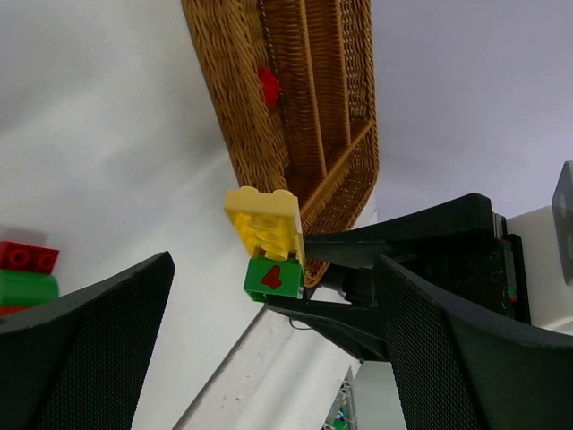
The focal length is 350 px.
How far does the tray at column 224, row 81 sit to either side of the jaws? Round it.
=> 0.05 m to the left.
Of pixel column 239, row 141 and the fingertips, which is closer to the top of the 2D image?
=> Pixel column 239, row 141.
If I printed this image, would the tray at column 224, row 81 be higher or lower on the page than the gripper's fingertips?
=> Higher.
